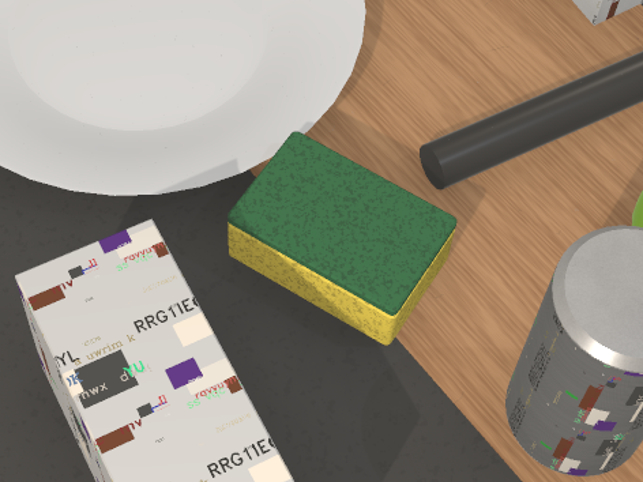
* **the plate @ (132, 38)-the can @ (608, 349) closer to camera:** the can
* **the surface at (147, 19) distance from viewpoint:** 747 millimetres
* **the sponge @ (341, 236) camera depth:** 645 millimetres
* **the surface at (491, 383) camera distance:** 652 millimetres
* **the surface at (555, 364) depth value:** 559 millimetres
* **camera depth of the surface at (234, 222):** 647 millimetres
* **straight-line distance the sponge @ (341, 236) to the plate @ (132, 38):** 181 millimetres
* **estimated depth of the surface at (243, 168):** 678 millimetres
